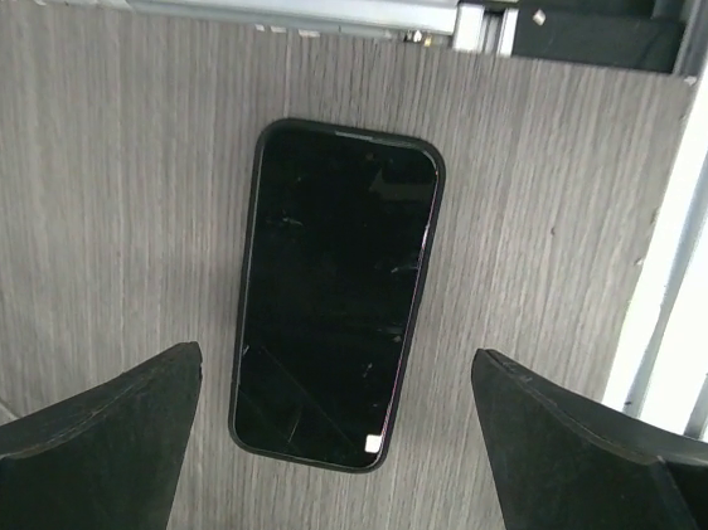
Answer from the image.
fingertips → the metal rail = 15.6 centimetres.
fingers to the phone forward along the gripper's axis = 5.6 centimetres.
